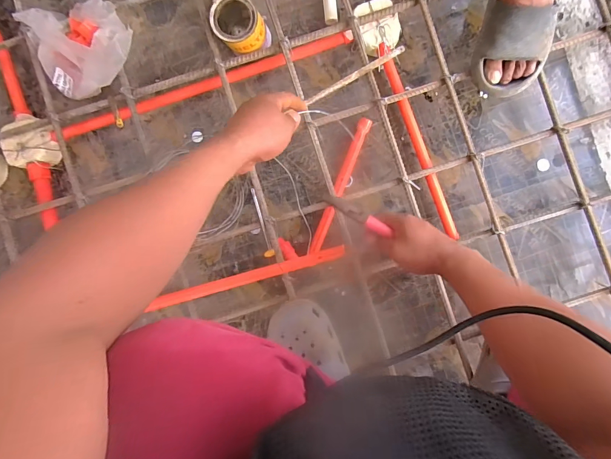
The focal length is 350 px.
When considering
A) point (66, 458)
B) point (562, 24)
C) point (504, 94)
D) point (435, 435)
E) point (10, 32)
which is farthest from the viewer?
point (10, 32)

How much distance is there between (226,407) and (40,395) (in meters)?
0.10

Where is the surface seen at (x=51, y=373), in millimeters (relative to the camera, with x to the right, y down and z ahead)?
(-145, 82, 230)

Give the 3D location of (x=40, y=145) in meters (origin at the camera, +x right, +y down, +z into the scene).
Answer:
(-0.513, -0.169, 0.742)

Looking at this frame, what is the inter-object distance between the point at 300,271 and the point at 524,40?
0.59 metres

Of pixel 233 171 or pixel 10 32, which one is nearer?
pixel 233 171

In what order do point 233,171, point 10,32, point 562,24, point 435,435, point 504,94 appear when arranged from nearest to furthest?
point 435,435, point 233,171, point 504,94, point 562,24, point 10,32

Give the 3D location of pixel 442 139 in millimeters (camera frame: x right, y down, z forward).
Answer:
(282, -184, 674)

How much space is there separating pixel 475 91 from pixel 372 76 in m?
0.21

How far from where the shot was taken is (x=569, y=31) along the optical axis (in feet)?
2.05

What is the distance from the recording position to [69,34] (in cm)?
68.2

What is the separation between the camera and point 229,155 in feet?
1.28

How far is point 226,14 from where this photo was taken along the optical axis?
676mm

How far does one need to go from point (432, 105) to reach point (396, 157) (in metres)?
0.15

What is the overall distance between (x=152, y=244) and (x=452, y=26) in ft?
2.39

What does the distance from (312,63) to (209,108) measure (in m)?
0.23

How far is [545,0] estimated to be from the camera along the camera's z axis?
0.52m

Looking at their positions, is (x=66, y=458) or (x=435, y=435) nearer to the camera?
(x=435, y=435)

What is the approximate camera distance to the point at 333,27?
0.64 metres

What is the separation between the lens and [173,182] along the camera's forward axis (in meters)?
0.34

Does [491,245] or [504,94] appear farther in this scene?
[491,245]

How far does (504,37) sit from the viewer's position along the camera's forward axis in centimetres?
54.5

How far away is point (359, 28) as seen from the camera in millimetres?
625
